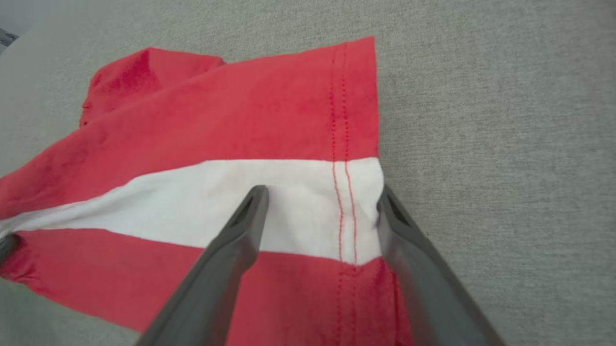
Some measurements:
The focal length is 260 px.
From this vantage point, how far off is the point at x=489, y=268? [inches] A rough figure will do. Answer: About 5 inches.
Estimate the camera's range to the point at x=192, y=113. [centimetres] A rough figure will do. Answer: About 15 centimetres.
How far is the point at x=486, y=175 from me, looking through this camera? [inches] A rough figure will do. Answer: About 5 inches.
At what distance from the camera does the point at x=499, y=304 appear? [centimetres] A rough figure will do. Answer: About 12 centimetres.
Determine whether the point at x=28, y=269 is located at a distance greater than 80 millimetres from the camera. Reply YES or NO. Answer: YES.
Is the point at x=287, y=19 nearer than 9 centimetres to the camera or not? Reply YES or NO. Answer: NO.
